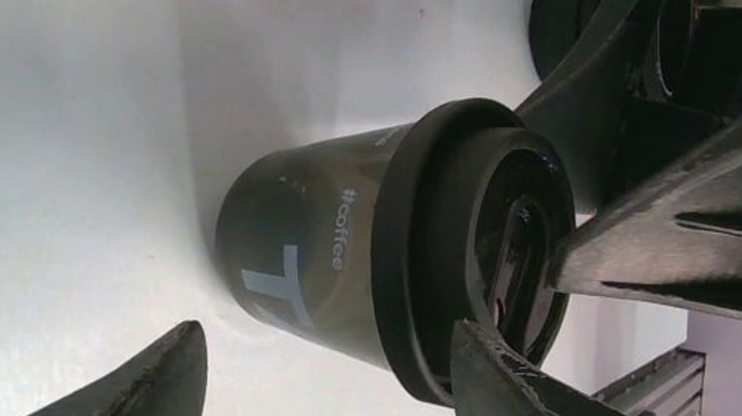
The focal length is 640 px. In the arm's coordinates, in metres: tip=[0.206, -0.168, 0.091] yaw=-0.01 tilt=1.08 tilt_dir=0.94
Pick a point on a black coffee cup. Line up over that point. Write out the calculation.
Black coffee cup: at (393, 227)
Going straight down, the gripper lands at: (134, 298)
Error right in the image: about 0.016 m
Error up in the image: about 0.024 m
Image right, in the arm's axes = (cos(yaw), sin(yaw)) = (cos(-0.01), sin(-0.01)) = (1.000, -0.010)
Image up, in the arm's axes = (-sin(yaw), cos(yaw)) = (0.010, 1.000)
Move = error right * image right + error up * image up = 0.016 * (1.000, -0.010) + 0.024 * (0.010, 1.000) = (0.016, 0.024) m
Goal = tip + move = (0.206, -0.168) + (0.016, 0.024) = (0.222, -0.144) m
Length of the move = sqrt(0.016^2 + 0.024^2) = 0.029 m
Lined up already (within 0.02 m)? 0.029 >= 0.02, so no
